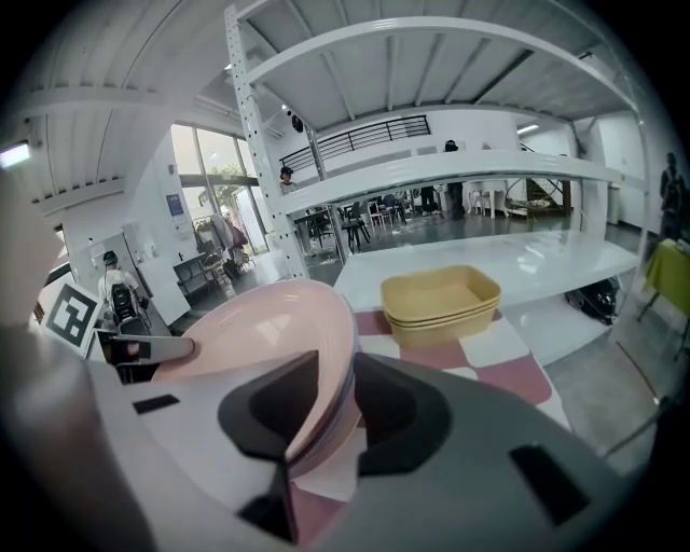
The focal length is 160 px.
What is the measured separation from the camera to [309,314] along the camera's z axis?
0.177 meters

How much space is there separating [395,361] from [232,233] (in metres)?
4.381

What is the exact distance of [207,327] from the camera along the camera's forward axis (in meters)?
0.186

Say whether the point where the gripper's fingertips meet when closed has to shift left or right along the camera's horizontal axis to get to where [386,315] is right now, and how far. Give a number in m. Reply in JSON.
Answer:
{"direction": "right", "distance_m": 0.075}

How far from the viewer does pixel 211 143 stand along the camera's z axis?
304.3 cm

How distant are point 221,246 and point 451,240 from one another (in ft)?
13.408

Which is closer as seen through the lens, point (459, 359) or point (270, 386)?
point (270, 386)

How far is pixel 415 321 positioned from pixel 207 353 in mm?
264

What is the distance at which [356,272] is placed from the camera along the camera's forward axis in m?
0.749

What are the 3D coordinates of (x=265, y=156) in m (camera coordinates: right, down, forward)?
(-0.180, -0.308, 0.348)

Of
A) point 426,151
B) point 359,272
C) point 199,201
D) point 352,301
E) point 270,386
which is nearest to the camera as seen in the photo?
point 270,386

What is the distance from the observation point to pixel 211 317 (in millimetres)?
195

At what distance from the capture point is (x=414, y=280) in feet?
0.847

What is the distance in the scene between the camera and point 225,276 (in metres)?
3.254

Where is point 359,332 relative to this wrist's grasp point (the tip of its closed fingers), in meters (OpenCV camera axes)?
(0.047, 0.043, 0.157)

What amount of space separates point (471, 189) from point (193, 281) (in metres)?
6.148

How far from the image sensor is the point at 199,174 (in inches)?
113.16

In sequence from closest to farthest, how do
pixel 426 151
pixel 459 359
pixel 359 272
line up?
pixel 459 359 → pixel 359 272 → pixel 426 151

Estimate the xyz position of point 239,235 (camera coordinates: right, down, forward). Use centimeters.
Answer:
(-241.4, -101.7, 372.6)

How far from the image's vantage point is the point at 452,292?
247mm

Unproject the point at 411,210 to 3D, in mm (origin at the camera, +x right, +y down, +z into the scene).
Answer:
(2107, -1807, 4112)

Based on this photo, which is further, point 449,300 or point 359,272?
point 359,272

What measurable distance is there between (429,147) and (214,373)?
6711mm

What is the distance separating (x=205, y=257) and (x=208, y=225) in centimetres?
75.0

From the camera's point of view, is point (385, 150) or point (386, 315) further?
point (385, 150)

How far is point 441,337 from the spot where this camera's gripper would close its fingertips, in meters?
0.165

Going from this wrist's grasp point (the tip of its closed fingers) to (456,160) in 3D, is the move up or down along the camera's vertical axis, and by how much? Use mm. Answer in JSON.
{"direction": "up", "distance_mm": 303}
